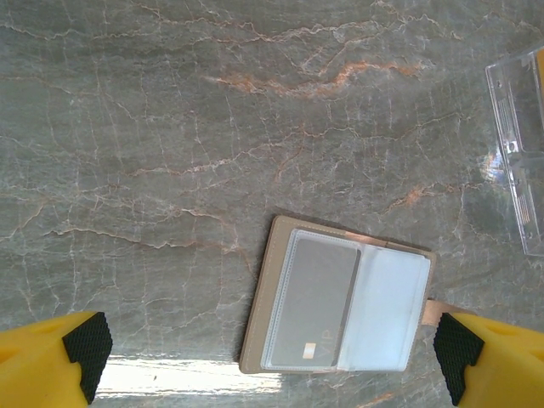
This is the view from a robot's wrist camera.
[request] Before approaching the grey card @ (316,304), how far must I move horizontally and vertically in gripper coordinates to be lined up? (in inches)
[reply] right: 1.2 in, down: 3.5 in
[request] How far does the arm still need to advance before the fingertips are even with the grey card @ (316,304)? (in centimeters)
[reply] 10.8 cm
